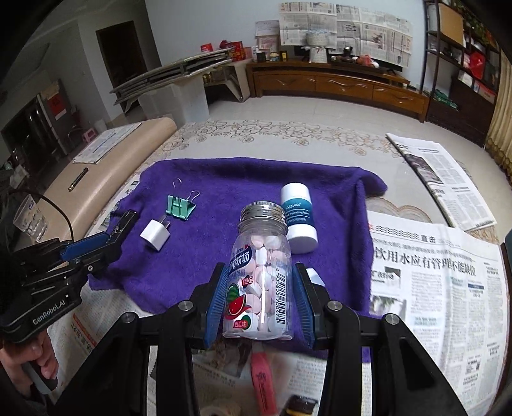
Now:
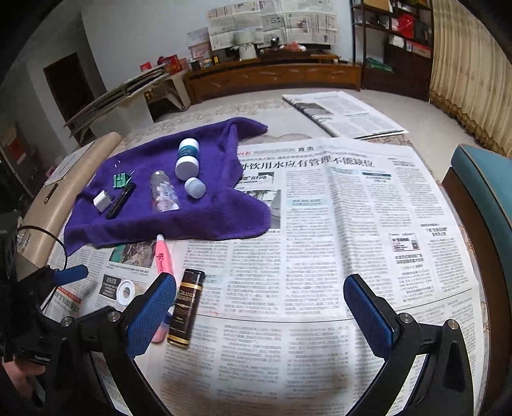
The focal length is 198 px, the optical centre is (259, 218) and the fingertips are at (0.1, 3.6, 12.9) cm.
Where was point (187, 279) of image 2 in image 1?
[298, 408]
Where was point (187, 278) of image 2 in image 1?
[298, 407]
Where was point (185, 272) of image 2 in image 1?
[292, 398]
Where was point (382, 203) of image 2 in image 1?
[473, 324]
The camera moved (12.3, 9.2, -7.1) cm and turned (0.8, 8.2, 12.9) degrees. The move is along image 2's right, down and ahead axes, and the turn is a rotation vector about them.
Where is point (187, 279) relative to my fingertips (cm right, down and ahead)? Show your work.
In image 1: (298, 408)
Lens distortion: too large to triangulate
Depth by eye ≈ 17.9 cm
Right of the camera ≈ -7.1 cm
Down from the camera ≈ 6.0 cm
From the fingertips = (right, down, depth) - fingertips = (-7.1, 6.0, 17.9) - (0.1, 3.6, 12.9) = (-7.2, 2.4, 5.0) cm
Between the fingers? no
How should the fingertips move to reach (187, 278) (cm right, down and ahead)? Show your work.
In image 1: (298, 407)
Lens distortion: too large to triangulate
Depth by eye ≈ 17.9 cm
Right of the camera ≈ -7.1 cm
Down from the camera ≈ 5.9 cm
From the fingertips = (right, down, depth) - fingertips = (-7.1, 5.9, 17.9) - (0.1, 3.6, 12.9) = (-7.2, 2.3, 5.0) cm
Between the fingers? no
